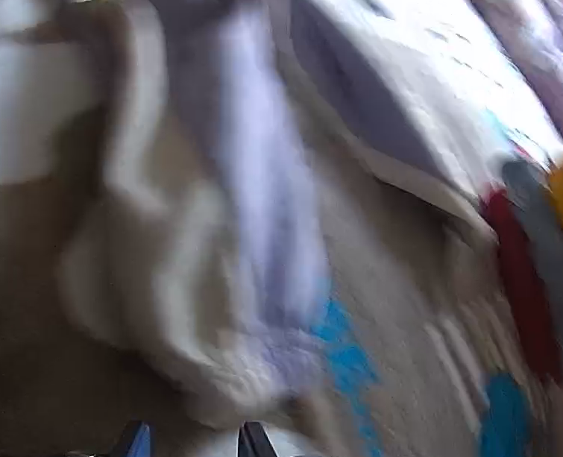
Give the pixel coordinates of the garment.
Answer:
[262,188]

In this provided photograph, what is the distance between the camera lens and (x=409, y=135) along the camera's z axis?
40.4 cm

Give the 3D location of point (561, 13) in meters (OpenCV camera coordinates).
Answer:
(0.896, -0.692, 1.499)

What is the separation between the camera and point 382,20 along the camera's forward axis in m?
0.642

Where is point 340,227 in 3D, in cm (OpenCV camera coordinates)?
(3.5, -0.1, 33.2)

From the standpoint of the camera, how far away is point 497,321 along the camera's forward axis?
43.9 cm

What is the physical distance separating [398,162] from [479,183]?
0.735 feet

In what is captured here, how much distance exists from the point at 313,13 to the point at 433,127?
188 millimetres

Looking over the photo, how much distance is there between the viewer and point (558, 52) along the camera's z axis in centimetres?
143.1

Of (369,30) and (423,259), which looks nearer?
(423,259)

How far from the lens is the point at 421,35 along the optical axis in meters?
0.746

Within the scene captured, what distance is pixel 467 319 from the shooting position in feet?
1.307

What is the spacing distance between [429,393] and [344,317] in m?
0.078

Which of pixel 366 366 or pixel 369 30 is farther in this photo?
pixel 369 30

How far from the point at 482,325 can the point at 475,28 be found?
3.303 ft

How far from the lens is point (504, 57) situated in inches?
51.35

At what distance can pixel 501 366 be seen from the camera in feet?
1.332

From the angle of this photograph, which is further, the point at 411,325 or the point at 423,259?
the point at 423,259
